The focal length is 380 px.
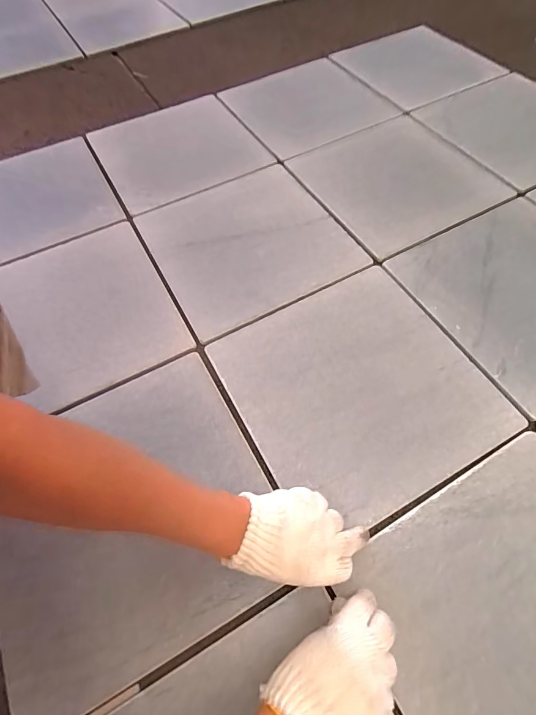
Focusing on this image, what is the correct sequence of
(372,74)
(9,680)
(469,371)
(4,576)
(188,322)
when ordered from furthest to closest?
1. (372,74)
2. (188,322)
3. (469,371)
4. (4,576)
5. (9,680)

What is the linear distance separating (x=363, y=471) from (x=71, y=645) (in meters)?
0.343

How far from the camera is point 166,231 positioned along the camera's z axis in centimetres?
65.2

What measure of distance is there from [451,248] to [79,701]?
2.413 feet

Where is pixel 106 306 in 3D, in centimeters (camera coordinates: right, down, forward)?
(-24.9, -7.8, 58.9)

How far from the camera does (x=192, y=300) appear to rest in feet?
1.901

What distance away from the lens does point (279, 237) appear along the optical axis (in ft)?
2.113

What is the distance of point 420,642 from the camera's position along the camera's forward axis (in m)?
0.368

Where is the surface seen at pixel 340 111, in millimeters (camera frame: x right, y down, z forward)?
(156, -531, 823)

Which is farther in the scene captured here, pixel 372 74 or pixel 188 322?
pixel 372 74

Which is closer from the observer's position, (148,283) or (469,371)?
(469,371)

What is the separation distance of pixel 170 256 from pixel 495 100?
30.41 inches

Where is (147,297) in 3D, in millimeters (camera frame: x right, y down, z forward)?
(-188, -93, 593)

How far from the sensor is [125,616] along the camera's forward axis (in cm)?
38.1

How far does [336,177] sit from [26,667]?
0.800 meters

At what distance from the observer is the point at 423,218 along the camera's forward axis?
65.4 cm

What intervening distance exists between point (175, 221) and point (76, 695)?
632 mm

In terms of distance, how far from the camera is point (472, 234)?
63.6 cm

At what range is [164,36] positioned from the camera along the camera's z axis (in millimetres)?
1110

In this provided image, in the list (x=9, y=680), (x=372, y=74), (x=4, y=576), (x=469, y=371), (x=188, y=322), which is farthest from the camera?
(x=372, y=74)

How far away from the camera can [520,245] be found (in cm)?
62.4

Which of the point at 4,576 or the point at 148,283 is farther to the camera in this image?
the point at 148,283

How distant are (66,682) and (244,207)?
661mm
